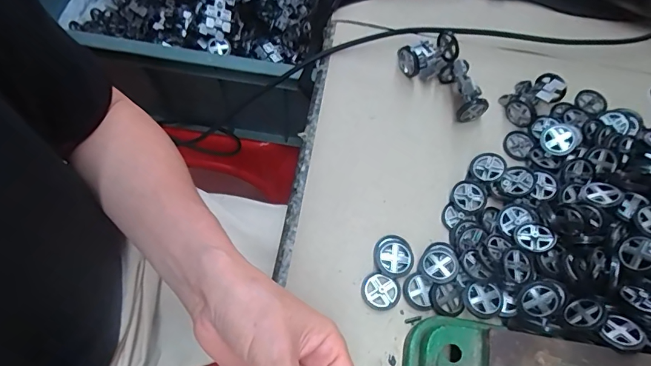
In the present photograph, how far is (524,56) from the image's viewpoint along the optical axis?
42.3cm

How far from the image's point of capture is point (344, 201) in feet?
1.123

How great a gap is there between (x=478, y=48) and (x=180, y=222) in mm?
321

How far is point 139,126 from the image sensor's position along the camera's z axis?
13.95 inches

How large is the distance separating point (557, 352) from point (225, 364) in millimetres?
203

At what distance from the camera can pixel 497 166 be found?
345mm

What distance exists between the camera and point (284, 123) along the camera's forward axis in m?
0.592

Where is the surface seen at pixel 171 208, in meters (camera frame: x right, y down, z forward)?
(-0.107, 0.018, 0.297)

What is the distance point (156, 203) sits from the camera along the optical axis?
0.303 metres

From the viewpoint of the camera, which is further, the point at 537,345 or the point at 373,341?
the point at 373,341

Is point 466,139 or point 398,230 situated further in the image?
point 466,139

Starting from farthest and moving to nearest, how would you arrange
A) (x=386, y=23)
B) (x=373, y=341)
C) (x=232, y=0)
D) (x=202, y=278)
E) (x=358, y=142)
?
1. (x=232, y=0)
2. (x=386, y=23)
3. (x=358, y=142)
4. (x=373, y=341)
5. (x=202, y=278)

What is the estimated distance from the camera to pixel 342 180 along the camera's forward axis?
0.352 m

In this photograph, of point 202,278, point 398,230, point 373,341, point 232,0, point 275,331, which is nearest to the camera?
point 275,331

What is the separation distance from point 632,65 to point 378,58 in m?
0.247

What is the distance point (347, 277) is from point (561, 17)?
0.357 meters

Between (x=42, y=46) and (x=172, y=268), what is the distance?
0.163 metres

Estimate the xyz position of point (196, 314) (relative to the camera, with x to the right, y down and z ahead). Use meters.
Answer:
(-0.079, 0.081, 0.258)

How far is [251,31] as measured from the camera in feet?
1.797

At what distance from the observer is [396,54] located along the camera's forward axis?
410 millimetres

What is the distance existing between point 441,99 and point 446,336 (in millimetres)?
213

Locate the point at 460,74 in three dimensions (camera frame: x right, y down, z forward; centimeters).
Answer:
(11.3, -9.1, 36.2)

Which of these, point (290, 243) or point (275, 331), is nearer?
point (275, 331)
